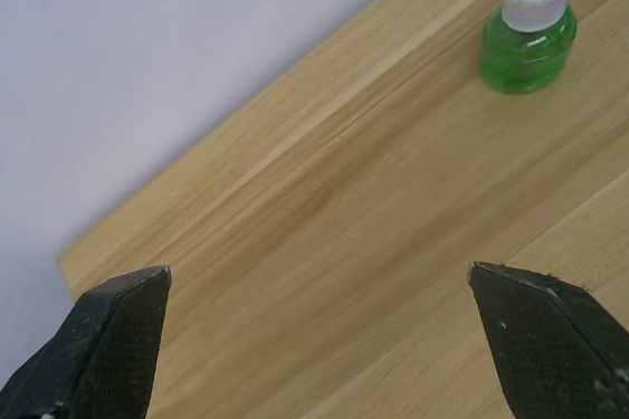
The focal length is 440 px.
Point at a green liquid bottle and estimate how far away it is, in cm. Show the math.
Location: (530, 36)
Opposite edges: (485, 28), (574, 38)
Size in the image = sqrt((574 - 485)^2 + (38 - 28)^2) = 90 px
Actual size ≈ 4.4 cm
Distance = focal length * actual size / size in the image = 440 * 4.4 / 90 = 21.5 cm
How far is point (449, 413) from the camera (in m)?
0.22
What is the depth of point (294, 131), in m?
0.32
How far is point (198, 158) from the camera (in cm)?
33.6
